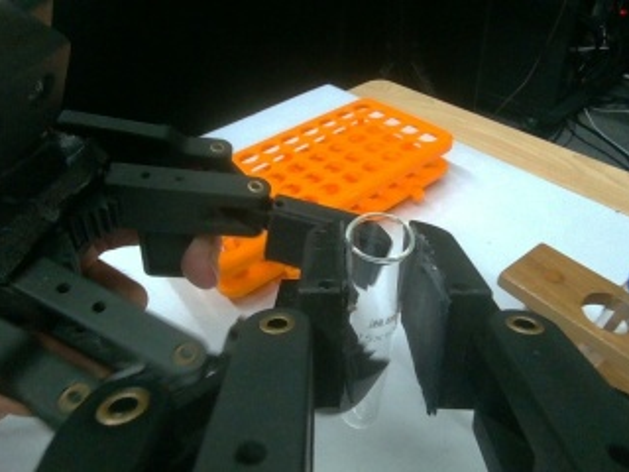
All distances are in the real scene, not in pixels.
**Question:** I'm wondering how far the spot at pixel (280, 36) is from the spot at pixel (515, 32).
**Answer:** Approximately 0.74 metres

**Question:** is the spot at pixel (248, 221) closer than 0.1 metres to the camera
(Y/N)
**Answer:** N

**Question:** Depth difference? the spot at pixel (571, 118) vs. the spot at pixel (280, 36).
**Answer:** Approximately 0.39 metres

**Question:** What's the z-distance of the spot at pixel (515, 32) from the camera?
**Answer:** Approximately 1.31 metres

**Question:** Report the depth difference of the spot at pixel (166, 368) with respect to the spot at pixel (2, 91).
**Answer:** Approximately -0.03 metres

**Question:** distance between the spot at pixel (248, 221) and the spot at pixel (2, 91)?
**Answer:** Approximately 0.07 metres

